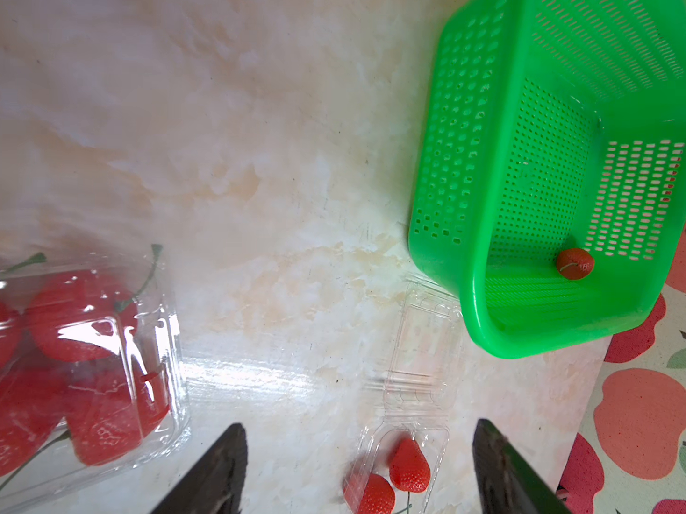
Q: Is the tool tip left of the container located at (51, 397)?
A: No
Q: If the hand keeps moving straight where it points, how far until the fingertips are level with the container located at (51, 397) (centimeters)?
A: Estimated 2.9 cm.
